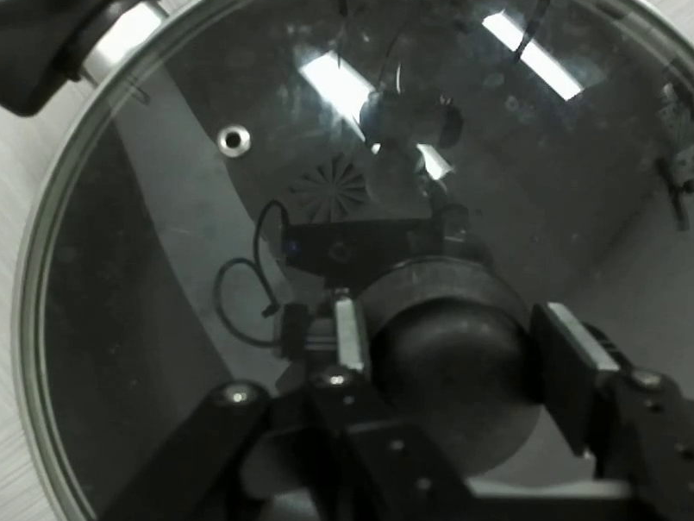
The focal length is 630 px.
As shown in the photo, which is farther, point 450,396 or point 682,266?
point 682,266

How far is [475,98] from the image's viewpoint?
7.88 inches

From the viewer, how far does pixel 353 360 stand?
13.2cm

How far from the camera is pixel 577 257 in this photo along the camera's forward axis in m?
0.21

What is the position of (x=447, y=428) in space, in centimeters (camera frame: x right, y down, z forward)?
(2.5, 4.2, 15.6)

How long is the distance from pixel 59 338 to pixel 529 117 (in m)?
0.17

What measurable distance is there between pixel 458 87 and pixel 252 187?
0.07 metres

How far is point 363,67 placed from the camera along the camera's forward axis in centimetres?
19.6

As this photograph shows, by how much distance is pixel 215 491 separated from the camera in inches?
3.72

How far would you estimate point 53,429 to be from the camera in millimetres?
206

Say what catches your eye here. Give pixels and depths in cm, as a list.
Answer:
- pot handle (23, 38): 19.5 cm
- dark knob (450, 373): 15.5 cm
- lid (605, 160): 20.6 cm

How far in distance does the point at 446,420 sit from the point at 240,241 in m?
0.09

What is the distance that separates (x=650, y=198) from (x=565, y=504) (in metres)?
0.14

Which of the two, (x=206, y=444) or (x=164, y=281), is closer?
(x=206, y=444)

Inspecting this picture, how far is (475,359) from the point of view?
0.508 feet

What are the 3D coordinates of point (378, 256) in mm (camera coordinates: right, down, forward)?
(10, -1, 204)

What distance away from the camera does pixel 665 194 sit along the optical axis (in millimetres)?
209

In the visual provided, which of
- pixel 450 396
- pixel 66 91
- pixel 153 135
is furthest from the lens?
pixel 66 91
